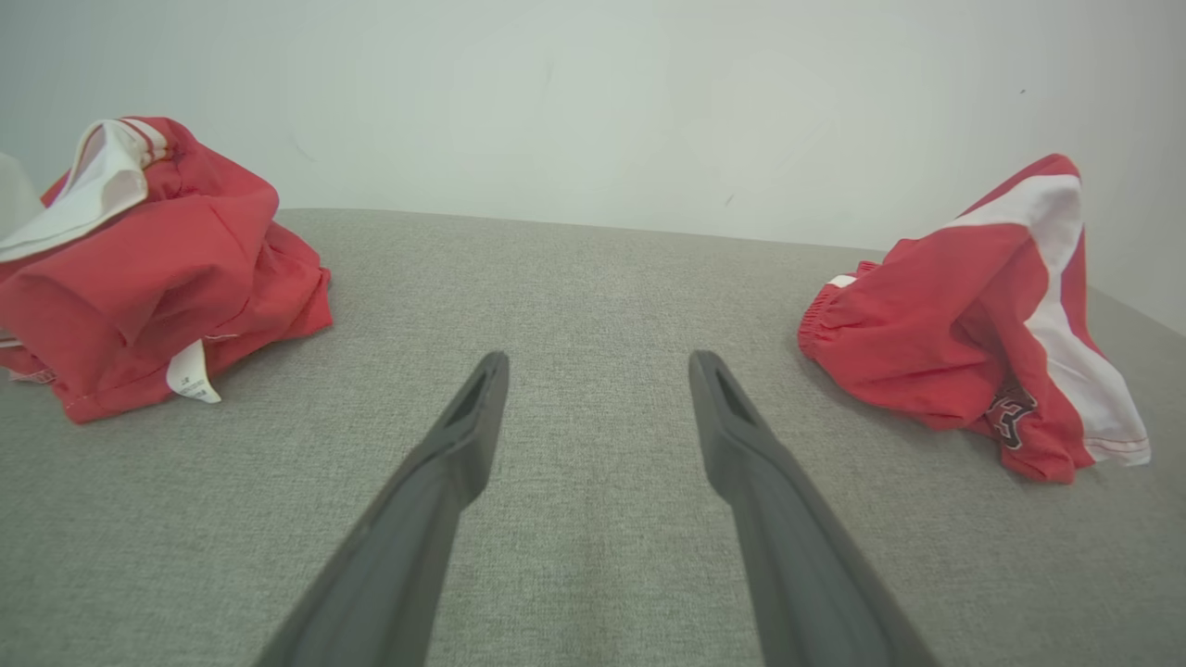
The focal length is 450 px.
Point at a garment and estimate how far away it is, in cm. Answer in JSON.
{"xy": [945, 332], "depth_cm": 22.2}
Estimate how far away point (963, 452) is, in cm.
24.7
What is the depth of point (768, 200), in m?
0.658
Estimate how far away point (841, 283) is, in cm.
29.2
